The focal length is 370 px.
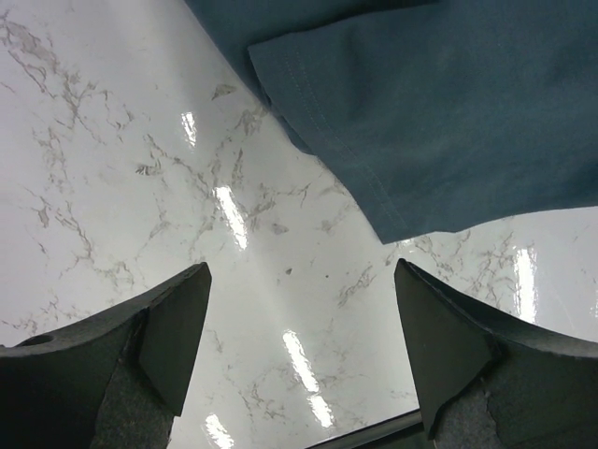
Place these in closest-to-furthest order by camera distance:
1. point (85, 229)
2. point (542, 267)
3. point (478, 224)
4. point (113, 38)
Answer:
point (113, 38) < point (85, 229) < point (478, 224) < point (542, 267)

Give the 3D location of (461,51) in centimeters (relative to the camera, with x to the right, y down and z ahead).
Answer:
(7.6, -8.5, 17.7)

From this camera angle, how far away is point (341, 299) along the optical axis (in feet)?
0.897

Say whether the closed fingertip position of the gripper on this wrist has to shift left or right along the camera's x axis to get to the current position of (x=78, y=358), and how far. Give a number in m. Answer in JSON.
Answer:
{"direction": "left", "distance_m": 0.038}

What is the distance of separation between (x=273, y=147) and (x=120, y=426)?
171 mm

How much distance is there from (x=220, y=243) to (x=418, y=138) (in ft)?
0.454

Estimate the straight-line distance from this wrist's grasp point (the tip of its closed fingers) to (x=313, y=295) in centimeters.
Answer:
12.3

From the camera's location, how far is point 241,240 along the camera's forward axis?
0.243 m

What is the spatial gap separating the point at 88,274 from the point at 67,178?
6.5 cm

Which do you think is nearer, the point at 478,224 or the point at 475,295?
the point at 478,224

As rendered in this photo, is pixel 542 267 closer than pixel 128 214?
No

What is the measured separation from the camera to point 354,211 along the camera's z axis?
24.6 centimetres

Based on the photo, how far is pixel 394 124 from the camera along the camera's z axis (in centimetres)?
19.6

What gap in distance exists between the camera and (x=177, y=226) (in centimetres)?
23.3

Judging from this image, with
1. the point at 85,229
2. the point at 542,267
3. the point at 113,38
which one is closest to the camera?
the point at 113,38

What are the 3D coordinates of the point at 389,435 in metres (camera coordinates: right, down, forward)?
(0.080, 0.198, 0.344)

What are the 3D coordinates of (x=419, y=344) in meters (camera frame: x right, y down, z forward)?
(0.038, 0.039, 0.119)

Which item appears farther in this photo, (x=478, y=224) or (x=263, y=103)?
(x=478, y=224)

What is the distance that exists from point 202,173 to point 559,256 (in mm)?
277

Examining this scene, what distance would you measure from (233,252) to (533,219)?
220mm

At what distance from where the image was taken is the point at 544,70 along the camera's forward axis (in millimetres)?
186

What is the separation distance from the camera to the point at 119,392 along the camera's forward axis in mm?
78

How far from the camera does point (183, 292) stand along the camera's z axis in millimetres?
117

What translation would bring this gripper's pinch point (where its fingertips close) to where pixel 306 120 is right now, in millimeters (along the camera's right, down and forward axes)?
(2, -73, 38)

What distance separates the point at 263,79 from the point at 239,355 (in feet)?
0.667

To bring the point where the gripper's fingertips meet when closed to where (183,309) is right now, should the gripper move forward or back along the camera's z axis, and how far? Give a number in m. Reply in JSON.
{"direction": "back", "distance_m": 0.032}

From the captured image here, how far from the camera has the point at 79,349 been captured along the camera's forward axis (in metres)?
0.067
